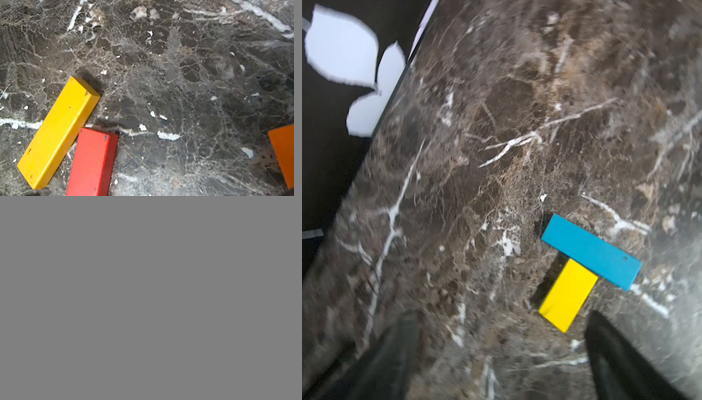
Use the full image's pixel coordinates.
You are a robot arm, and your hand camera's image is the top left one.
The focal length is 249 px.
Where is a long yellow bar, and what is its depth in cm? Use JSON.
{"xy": [58, 133], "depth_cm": 21.1}
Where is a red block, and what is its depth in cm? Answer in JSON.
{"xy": [91, 175], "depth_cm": 19.2}
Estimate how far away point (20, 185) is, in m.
0.23
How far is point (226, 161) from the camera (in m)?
0.17
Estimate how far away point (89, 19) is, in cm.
24.3
